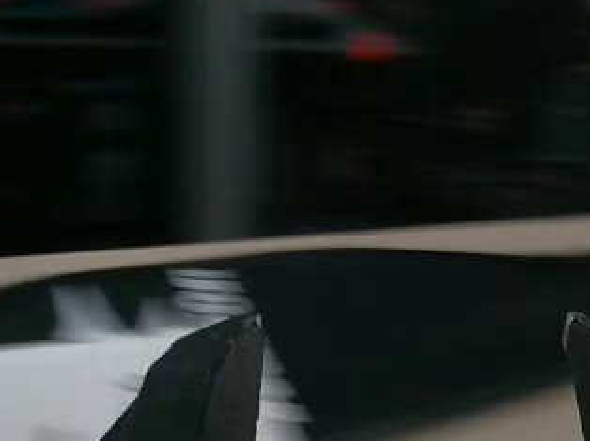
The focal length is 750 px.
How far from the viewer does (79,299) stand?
484mm

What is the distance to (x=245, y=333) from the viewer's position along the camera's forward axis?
0.092 meters

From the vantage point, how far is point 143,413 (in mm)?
71

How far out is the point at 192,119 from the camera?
1.017 meters

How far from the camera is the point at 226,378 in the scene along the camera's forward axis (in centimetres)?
7.8
